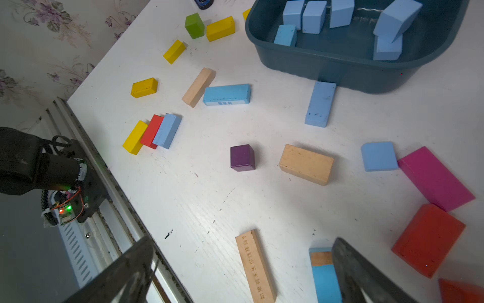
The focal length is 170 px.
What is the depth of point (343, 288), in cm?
7.7
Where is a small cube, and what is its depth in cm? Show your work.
Pixel: (379, 156)
Endpoints: (378, 142), (380, 171)
Apparent size = √((380 - 378)² + (171 - 142)²) = 29 px
Real size ≈ 3.3 cm
Depth = focal length · real size / apparent size = 170 · 3.3 / 29 = 19.3 cm
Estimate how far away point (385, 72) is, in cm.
18.7
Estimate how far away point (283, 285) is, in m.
0.206
